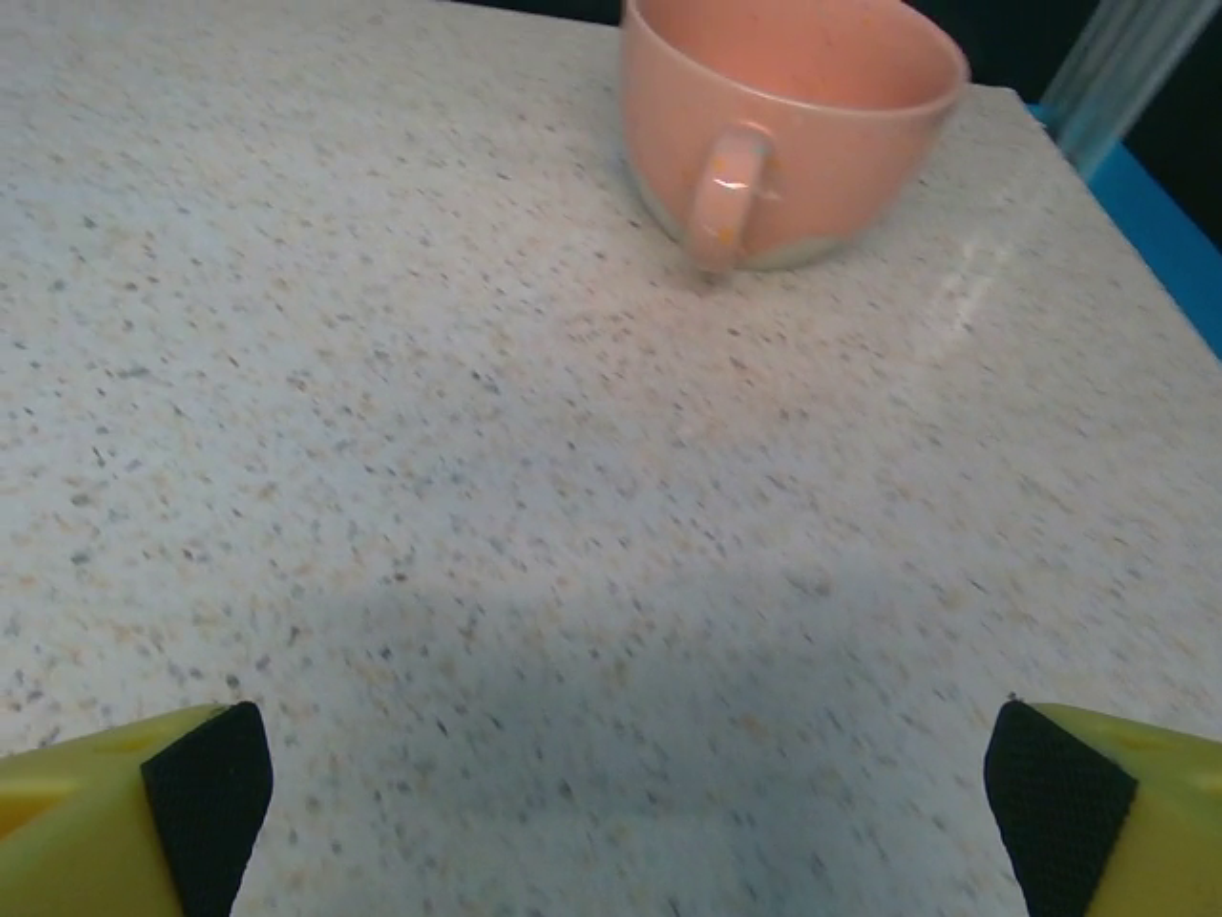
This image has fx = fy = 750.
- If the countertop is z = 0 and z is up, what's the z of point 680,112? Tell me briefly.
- It's 6.2 cm up.
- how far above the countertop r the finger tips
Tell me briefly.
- The drop is 7.7 cm.
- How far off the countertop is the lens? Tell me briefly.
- It's 17.0 cm up.
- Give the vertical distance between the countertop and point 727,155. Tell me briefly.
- Its height is 6.8 cm.
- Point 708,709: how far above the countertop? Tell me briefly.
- It's 0.0 cm up.
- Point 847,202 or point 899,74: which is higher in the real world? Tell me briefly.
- Point 899,74 is higher.
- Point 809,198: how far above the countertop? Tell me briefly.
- Its height is 4.8 cm.
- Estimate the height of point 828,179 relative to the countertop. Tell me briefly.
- Its height is 5.6 cm.
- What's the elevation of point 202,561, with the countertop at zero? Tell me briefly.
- Its height is 0.0 cm.
